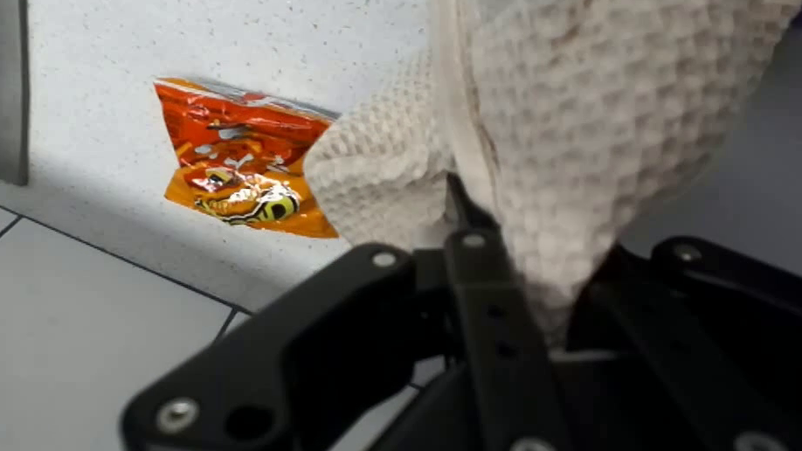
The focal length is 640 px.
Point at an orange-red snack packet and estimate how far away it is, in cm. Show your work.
Pixel: (243, 135)
Edge pixels: (236, 224), (257, 93)
Size in the image = sqrt((257 - 236)^2 + (224 - 93)^2) = 133 px
Physical size ≈ 8.6 cm
Depth = focal length * physical size / size in the image = 640 * 8.6 / 133 = 41.4 cm
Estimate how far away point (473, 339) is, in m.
0.089
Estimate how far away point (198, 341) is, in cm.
50.6
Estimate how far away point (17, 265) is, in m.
0.510
